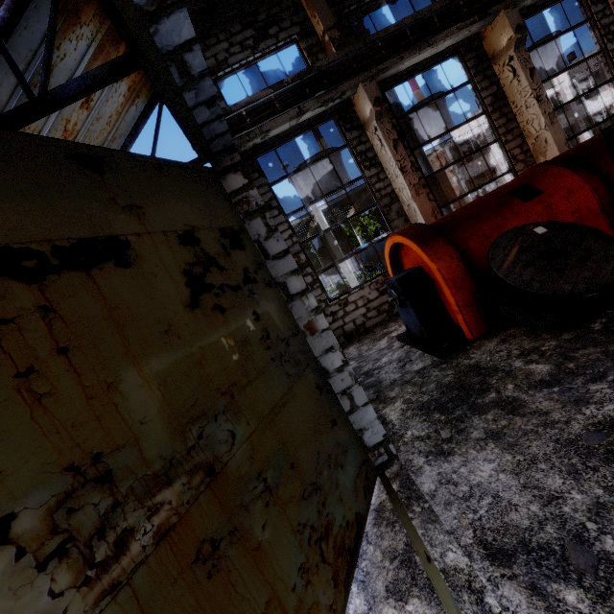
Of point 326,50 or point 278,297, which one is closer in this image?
point 278,297

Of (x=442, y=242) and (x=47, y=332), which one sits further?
(x=442, y=242)

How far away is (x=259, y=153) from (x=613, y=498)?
10.1m

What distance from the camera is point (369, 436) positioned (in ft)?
11.5

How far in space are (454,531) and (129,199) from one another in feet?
11.8

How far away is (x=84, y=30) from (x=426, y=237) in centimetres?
505

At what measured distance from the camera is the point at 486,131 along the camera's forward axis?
29.4 m

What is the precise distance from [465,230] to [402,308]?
190 centimetres

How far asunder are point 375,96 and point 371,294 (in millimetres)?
5596

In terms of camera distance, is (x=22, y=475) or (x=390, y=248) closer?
(x=22, y=475)

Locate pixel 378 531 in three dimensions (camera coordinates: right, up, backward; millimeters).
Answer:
(677, -2121, -2906)

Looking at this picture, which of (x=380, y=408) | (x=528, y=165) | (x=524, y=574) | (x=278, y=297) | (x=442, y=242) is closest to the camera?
(x=524, y=574)

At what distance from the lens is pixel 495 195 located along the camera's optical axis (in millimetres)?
5996

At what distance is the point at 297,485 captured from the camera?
2.43 meters

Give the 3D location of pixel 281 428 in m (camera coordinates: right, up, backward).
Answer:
(-0.21, -1.00, -2.53)

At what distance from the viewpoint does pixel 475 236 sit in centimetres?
552

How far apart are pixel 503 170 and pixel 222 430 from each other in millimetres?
36659

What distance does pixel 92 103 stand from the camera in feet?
8.86

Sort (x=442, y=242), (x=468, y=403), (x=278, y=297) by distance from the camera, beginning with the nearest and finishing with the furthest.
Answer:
(x=278, y=297) < (x=468, y=403) < (x=442, y=242)

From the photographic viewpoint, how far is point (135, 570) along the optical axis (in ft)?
4.59

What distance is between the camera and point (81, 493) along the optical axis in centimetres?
135

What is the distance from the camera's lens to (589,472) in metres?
2.36

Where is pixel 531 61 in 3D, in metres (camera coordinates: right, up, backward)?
(6.57, 7.19, -9.00)
